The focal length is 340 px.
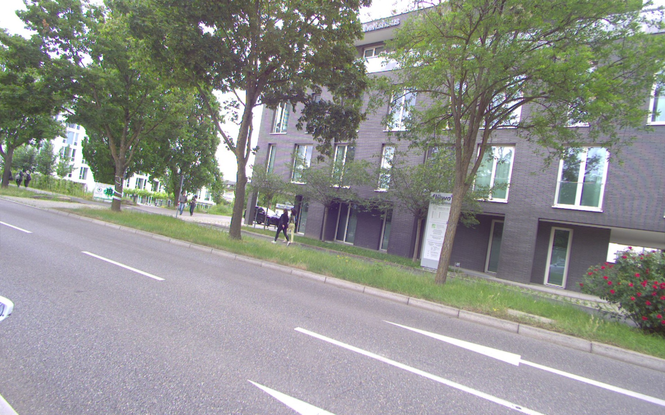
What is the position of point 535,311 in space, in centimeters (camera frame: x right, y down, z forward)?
(426, 192, 720)

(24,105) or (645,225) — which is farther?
(24,105)

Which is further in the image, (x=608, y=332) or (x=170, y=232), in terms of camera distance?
(x=170, y=232)

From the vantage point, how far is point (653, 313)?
6.51 metres

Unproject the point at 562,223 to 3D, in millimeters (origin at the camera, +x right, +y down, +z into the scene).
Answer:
(10565, 295, 15776)

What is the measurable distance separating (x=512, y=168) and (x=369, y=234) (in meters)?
8.89

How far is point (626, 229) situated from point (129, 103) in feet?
76.0

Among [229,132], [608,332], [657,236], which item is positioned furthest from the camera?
[657,236]

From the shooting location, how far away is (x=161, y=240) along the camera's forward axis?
1121 cm

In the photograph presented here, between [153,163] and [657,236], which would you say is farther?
[153,163]

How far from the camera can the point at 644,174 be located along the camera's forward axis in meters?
13.3

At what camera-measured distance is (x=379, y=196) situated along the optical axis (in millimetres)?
16665

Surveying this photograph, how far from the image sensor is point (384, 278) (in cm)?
807

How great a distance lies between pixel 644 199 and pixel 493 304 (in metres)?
11.0

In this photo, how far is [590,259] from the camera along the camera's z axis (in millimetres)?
15092

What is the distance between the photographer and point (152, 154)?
111 feet

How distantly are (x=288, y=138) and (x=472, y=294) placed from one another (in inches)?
767

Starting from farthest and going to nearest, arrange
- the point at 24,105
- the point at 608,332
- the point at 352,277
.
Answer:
the point at 24,105 → the point at 352,277 → the point at 608,332

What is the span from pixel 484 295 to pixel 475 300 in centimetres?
23

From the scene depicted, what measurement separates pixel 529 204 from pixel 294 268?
39.8 feet

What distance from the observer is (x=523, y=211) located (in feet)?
50.9

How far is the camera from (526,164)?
615 inches

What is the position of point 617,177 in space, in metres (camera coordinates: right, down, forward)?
(11.37, -1.51, 13.69)
